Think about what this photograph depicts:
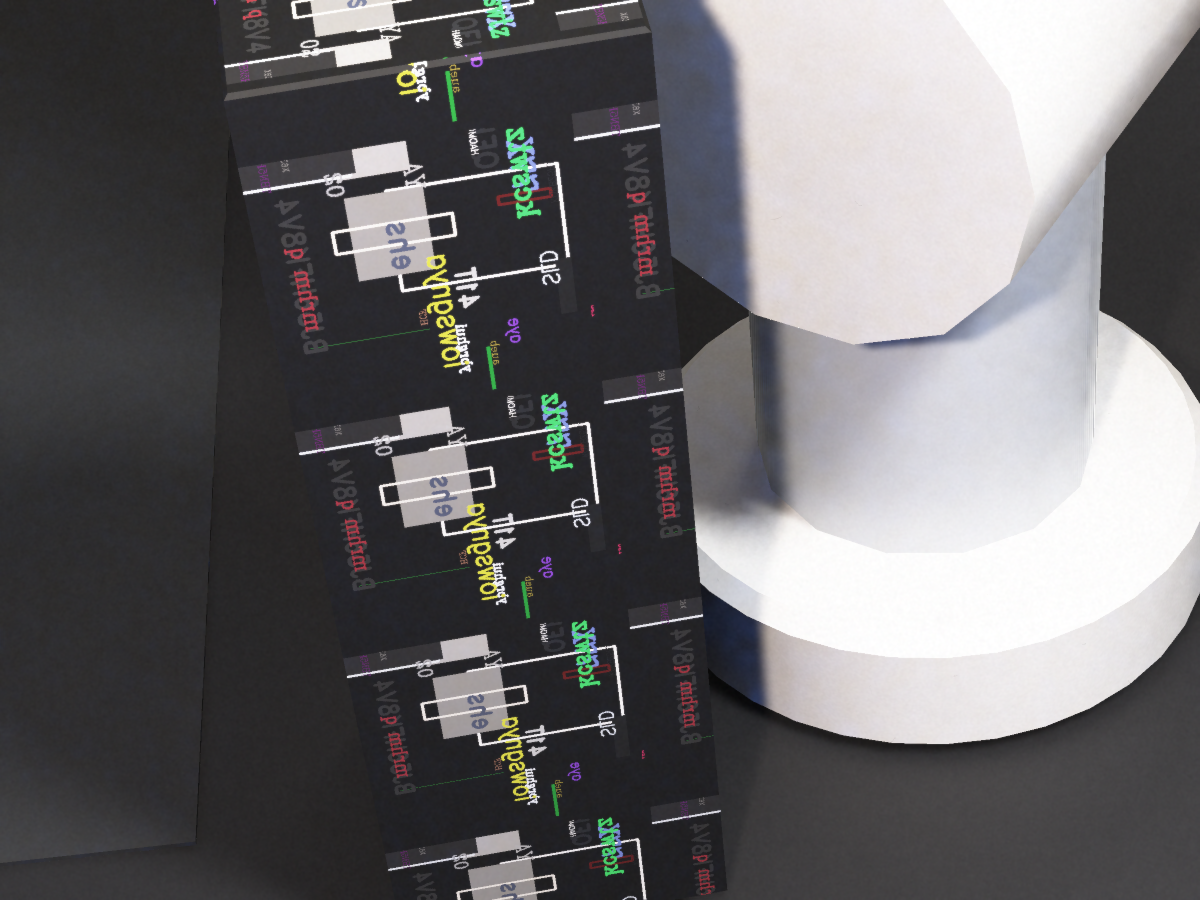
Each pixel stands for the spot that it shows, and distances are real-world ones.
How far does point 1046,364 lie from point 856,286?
6.2 centimetres

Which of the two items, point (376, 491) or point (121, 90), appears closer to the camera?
point (376, 491)

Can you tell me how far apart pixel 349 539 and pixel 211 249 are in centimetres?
27.4

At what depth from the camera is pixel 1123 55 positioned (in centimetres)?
52.2

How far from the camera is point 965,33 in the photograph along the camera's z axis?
48.5 cm

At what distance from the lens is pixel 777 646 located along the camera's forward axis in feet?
1.979

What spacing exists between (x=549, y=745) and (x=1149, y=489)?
0.153 meters

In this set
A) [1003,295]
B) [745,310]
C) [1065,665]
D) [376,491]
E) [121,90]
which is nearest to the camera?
[376,491]

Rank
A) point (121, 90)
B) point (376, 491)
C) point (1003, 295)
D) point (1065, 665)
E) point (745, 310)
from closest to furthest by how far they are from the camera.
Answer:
1. point (376, 491)
2. point (1003, 295)
3. point (1065, 665)
4. point (745, 310)
5. point (121, 90)

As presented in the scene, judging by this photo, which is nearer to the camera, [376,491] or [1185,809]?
[376,491]

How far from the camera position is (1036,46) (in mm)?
495

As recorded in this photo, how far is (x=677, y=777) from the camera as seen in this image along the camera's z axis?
0.561m

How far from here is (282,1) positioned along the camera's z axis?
0.458m

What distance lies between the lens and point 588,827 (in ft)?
1.861

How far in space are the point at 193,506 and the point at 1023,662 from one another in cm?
21.3

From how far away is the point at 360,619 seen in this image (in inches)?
20.42

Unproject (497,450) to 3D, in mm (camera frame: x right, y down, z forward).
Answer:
(-18, 0, 496)

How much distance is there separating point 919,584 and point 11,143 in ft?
1.099

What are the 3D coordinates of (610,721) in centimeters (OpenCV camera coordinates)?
(0.2, 5.3, 54.7)

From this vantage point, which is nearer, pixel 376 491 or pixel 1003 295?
pixel 376 491

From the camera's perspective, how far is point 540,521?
1.671ft

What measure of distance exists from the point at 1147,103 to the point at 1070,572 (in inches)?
8.71

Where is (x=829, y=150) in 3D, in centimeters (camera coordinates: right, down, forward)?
(4.2, -5.5, 51.9)
